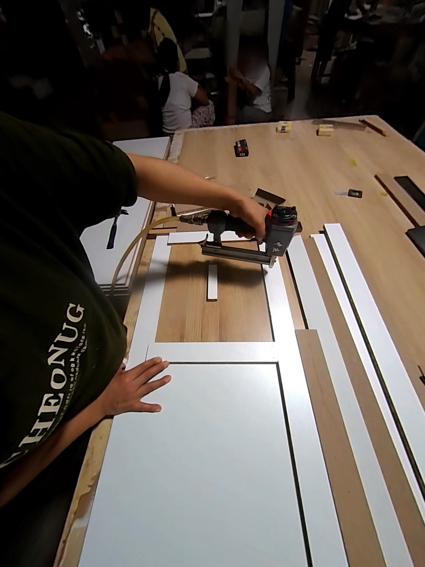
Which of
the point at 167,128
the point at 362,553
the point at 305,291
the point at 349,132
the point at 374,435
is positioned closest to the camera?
the point at 362,553

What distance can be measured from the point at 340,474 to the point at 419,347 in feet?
1.068

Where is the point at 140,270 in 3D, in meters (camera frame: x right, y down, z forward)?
(-0.237, -0.044, 0.645)

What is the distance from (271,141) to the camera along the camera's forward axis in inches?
43.36

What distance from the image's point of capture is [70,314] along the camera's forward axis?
24.5 centimetres

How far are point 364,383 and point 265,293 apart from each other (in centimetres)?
28.3

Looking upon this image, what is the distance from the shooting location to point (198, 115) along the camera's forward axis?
2158 millimetres

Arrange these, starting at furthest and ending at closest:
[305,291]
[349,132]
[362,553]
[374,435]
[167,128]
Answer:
[167,128]
[349,132]
[305,291]
[374,435]
[362,553]

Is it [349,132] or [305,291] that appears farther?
[349,132]

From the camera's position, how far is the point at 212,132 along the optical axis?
118.7 cm

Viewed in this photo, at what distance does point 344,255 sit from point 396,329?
0.230m

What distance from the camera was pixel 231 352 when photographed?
0.450 metres

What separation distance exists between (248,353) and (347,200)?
706 mm

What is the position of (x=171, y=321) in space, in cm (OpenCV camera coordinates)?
(-10.4, 9.8, 50.5)

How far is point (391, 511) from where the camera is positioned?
301 millimetres

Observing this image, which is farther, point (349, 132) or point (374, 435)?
point (349, 132)

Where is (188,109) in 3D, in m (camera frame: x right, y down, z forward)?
(-0.259, -1.872, 2.109)

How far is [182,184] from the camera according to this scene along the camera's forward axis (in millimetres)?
373

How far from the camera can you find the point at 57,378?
0.224 meters

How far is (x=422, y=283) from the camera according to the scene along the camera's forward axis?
0.519 m

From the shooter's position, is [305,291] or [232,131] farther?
[232,131]

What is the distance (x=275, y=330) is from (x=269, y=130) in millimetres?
1201

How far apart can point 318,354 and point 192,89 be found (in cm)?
263.5
